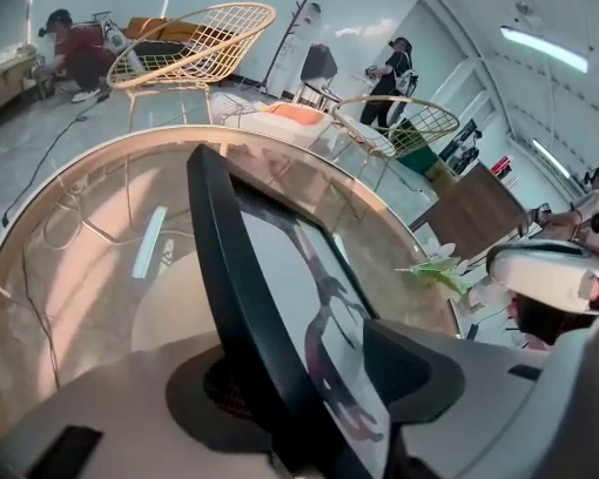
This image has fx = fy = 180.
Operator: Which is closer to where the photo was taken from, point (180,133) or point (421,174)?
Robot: Point (180,133).
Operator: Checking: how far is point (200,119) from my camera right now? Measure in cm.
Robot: 109cm, roughly.
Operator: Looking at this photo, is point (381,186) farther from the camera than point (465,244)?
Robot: yes
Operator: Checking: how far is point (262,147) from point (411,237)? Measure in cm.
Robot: That's roughly 34cm.
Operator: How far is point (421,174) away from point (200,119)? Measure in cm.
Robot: approx 387cm
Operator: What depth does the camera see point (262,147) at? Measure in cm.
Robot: It's roughly 30cm from the lens.
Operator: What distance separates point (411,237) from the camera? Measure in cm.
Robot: The camera is 31cm from point (411,237).
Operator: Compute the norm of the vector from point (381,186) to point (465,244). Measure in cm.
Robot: 107cm
